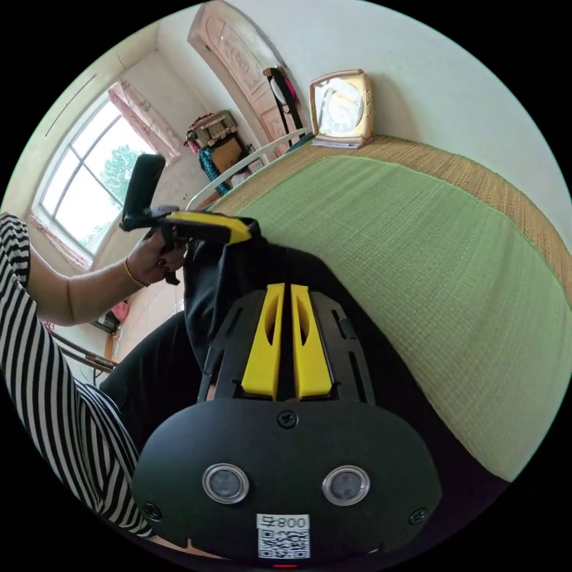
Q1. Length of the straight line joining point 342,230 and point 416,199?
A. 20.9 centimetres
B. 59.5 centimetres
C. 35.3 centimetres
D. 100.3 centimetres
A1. A

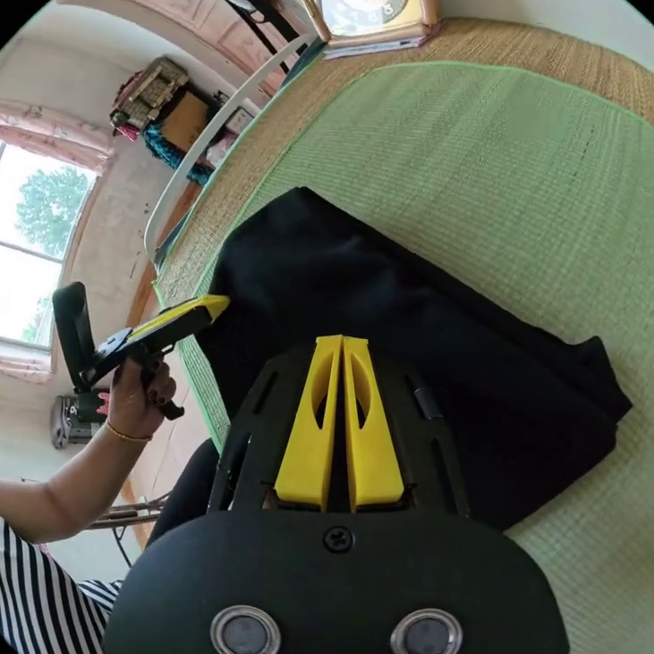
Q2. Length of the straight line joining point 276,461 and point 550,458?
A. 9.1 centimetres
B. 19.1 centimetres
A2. B

